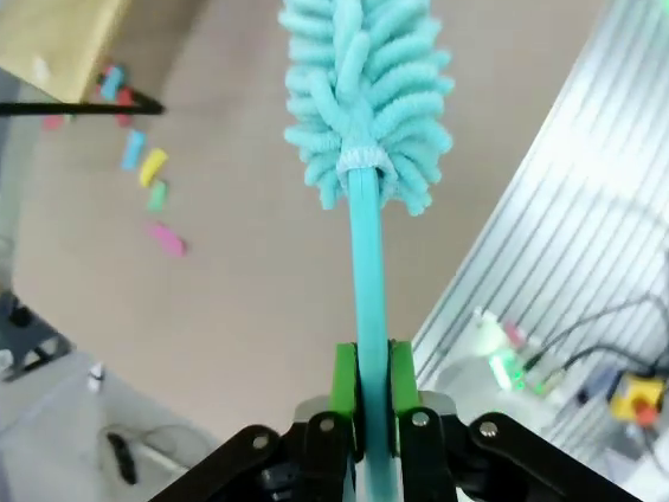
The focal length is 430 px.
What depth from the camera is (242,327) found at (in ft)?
1.75

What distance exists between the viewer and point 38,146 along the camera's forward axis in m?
0.52

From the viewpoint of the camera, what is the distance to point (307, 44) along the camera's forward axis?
0.14 metres

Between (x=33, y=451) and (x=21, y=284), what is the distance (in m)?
2.51

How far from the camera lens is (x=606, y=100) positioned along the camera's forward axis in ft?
1.69

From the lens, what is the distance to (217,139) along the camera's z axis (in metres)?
0.47

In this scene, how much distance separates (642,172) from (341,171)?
0.62 m

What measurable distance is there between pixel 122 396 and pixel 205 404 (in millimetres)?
1526

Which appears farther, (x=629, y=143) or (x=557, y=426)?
(x=557, y=426)

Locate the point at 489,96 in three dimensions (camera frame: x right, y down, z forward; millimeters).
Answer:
(164, -164, 417)

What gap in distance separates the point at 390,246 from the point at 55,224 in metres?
0.48

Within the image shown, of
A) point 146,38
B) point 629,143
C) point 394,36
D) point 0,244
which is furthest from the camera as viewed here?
point 0,244

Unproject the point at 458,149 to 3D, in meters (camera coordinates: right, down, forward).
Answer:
(0.132, -0.108, 0.438)

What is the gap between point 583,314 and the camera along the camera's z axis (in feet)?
1.96

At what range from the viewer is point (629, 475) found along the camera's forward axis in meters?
0.55

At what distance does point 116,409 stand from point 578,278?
203.3 cm

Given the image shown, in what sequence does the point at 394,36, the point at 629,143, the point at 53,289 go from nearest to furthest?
the point at 394,36
the point at 629,143
the point at 53,289

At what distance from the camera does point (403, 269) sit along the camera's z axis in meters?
0.48

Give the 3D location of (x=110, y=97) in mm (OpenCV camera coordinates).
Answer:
(-291, -197, 480)

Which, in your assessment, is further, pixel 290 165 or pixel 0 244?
pixel 0 244

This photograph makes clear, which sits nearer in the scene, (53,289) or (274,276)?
(274,276)

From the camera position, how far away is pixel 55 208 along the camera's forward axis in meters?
0.54

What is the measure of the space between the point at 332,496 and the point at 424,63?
12.8 centimetres
